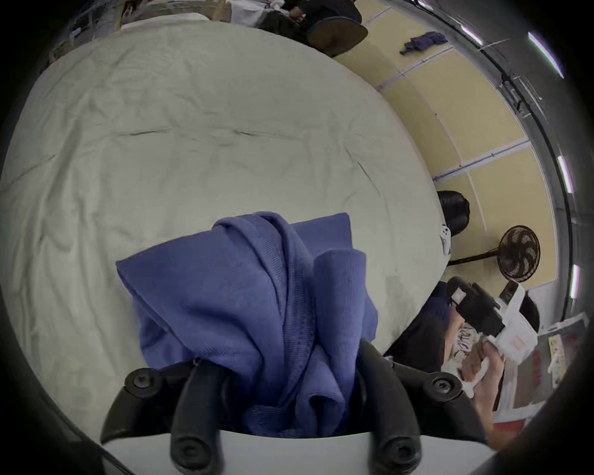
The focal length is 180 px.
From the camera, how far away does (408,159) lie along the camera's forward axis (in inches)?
23.13

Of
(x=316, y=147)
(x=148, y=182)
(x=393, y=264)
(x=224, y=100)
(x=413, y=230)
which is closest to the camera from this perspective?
(x=148, y=182)

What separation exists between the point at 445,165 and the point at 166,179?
153.1cm

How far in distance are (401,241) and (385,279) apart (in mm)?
124

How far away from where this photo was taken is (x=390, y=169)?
1.431 ft

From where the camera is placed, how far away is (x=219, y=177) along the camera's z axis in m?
0.180

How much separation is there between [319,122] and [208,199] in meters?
0.276

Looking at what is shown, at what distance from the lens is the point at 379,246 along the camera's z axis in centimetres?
31.2

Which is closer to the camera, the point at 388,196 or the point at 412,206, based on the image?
the point at 388,196

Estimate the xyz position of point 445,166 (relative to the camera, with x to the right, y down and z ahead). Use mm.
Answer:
(1090, -532, 927)

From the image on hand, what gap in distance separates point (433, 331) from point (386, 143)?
0.571 metres

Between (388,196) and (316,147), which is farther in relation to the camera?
(388,196)

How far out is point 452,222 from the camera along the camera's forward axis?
0.829 meters

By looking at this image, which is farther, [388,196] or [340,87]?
[340,87]

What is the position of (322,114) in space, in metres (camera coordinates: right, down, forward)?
(0.056, -0.271, 0.323)

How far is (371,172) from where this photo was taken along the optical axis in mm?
363

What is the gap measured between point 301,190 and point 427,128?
4.784ft

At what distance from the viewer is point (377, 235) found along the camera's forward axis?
0.315 metres

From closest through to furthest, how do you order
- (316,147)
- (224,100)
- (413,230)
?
(224,100) < (316,147) < (413,230)

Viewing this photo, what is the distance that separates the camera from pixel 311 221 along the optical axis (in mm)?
231

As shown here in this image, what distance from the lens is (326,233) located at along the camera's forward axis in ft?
0.779

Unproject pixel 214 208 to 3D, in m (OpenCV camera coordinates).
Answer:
(-0.087, -0.032, 0.171)

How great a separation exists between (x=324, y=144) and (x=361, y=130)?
0.693 ft
